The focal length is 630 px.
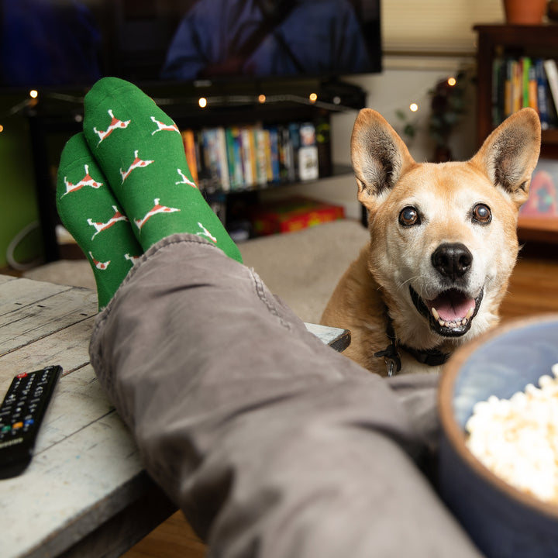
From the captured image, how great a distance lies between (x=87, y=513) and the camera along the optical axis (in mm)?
579

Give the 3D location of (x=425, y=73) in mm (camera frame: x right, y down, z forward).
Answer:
(809, -1134, 3471)

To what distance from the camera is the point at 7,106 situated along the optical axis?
2854mm

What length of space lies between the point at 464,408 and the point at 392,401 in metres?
0.06

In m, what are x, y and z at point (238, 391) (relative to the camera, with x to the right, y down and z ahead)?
(-0.04, 0.10, 0.55)

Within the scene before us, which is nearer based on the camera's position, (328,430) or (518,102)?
(328,430)

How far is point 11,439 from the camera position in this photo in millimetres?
666

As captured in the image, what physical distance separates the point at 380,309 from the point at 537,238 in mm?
1933

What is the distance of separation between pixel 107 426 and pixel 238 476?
31 centimetres

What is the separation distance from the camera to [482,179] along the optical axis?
1256mm

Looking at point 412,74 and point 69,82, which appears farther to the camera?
point 412,74

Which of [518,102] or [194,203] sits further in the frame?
[518,102]

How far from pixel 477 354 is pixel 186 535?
101 centimetres

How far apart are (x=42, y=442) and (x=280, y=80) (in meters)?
3.22

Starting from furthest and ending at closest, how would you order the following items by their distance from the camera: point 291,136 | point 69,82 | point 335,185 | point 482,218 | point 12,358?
1. point 335,185
2. point 291,136
3. point 69,82
4. point 482,218
5. point 12,358

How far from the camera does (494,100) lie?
9.72 feet

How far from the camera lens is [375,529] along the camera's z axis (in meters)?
0.40

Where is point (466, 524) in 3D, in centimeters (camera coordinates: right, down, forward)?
(14, 18, 46)

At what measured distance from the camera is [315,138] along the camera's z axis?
3.37 meters

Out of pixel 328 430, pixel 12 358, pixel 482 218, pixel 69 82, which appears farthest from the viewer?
pixel 69 82

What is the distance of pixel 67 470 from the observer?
638 millimetres

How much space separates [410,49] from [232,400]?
3356mm

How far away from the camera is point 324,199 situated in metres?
4.01
